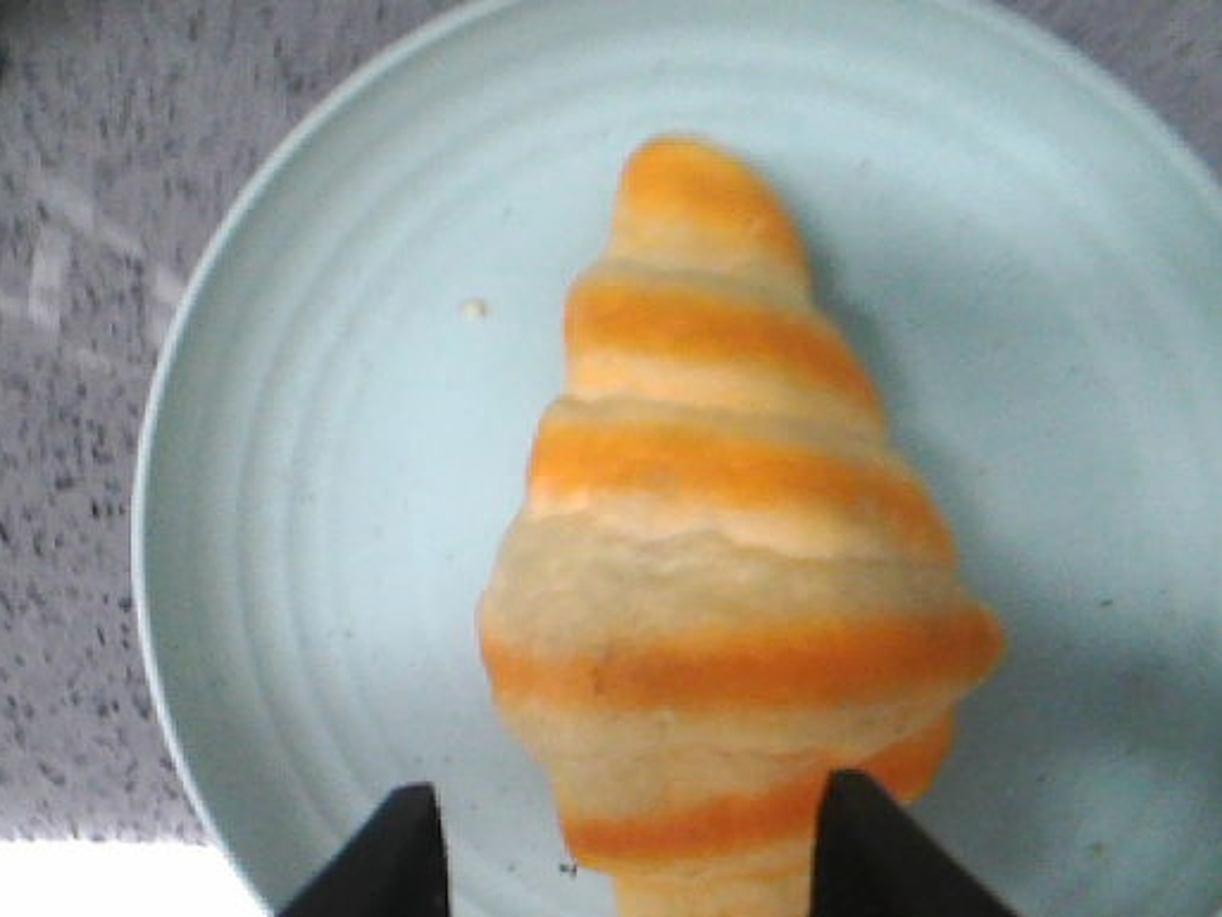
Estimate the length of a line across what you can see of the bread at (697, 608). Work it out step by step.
Real size ≈ 8.0 cm
Endpoints: (501, 709), (927, 491)
Apparent size = √((927 - 501)² + (709 - 491)²) = 479 px
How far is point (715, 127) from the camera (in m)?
0.22
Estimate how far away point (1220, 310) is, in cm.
21.2
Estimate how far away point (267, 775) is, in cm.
20.1
